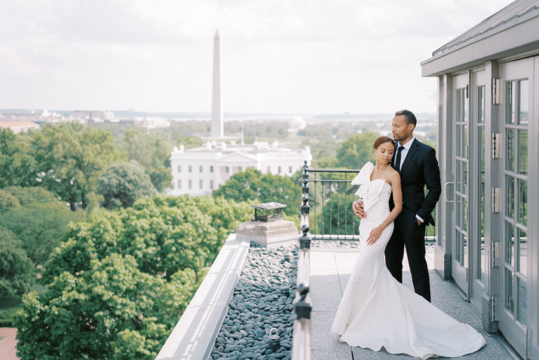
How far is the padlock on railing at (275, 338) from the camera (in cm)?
557.0
